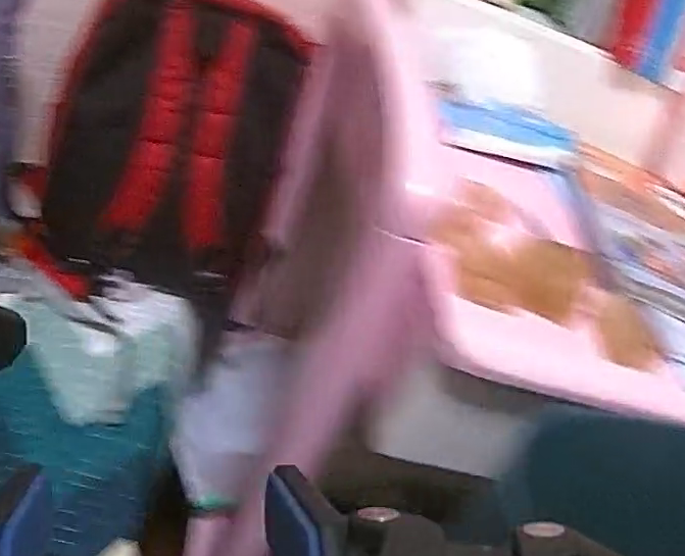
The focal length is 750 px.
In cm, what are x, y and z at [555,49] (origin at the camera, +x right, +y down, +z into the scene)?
(20.0, -20.3, 65.6)

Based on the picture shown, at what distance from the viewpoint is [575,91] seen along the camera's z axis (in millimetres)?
676

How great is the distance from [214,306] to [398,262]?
1.645ft

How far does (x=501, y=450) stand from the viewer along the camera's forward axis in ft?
1.38

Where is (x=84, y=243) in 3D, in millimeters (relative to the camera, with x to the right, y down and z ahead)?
(-287, -40, 822)

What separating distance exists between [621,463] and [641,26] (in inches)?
17.01

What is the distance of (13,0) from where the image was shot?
654 millimetres

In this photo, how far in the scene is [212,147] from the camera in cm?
80.7

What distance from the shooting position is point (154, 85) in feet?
2.57

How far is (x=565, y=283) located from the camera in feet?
1.38

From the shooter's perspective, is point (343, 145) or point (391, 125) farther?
point (343, 145)

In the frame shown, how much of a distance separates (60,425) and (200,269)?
0.838 ft

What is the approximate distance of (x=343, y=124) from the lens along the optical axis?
2.464 ft

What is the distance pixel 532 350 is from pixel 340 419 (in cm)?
14.8

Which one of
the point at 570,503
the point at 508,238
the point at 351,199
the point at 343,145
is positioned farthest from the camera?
the point at 343,145

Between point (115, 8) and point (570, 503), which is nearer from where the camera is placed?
point (570, 503)

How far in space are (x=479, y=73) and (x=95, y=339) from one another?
48.0 cm

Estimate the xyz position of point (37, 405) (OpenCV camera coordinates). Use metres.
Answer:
(-0.291, 0.124, 0.689)

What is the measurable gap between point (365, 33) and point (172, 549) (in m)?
0.57

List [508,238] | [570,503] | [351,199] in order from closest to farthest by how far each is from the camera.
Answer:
[570,503] → [508,238] → [351,199]

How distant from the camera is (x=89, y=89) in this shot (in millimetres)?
782

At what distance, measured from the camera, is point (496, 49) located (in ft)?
2.02
